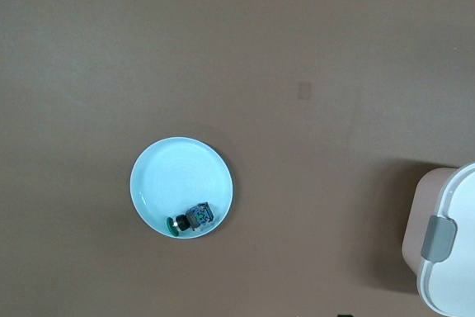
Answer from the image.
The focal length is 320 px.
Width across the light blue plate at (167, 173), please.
18.6 centimeters.

